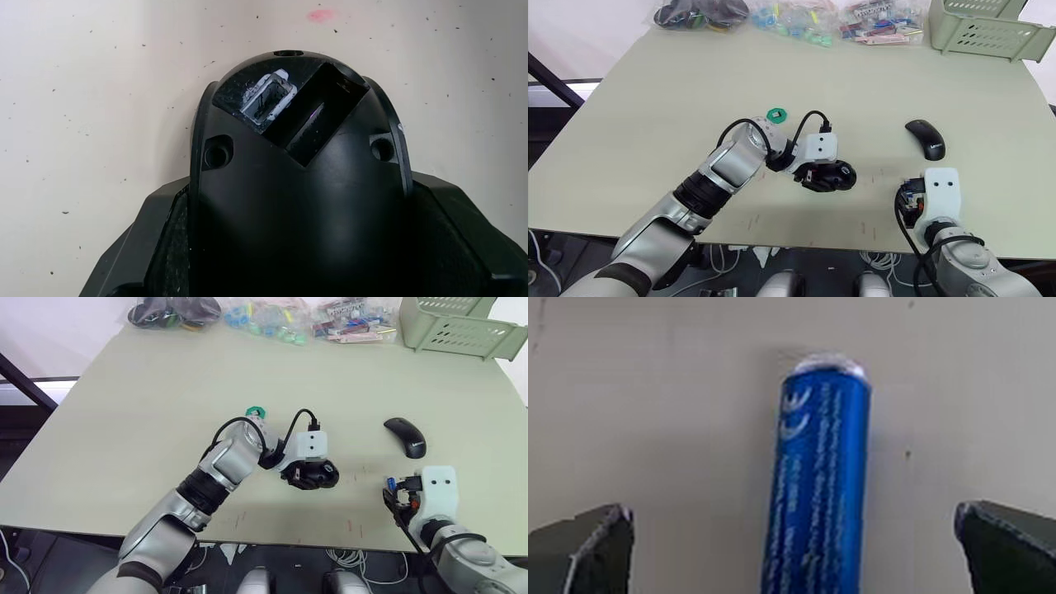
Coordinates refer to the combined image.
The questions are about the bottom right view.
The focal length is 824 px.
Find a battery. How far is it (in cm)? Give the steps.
Location: (813, 522)
Endpoints: (768, 521), (861, 530)
Size in pixels = √((861 - 768)² + (530 - 521)²) = 93 px
Physical size ≈ 1.3 cm
Distance = focal length × physical size / size in pixels = 824 × 1.3 / 93 = 11.5 cm
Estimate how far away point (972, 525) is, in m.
0.097
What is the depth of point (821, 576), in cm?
11.4
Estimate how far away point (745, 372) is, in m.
0.139
